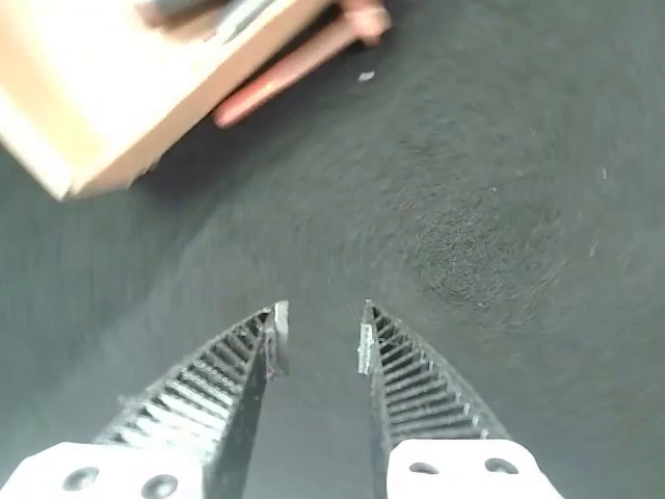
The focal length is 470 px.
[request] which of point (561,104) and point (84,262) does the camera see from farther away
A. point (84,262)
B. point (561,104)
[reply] A
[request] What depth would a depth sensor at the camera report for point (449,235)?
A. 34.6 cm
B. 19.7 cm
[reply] B
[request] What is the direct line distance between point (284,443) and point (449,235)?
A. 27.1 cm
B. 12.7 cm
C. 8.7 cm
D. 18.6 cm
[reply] B
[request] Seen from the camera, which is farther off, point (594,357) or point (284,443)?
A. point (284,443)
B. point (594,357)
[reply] A
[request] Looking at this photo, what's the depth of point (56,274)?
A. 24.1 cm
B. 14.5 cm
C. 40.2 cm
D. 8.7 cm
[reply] A
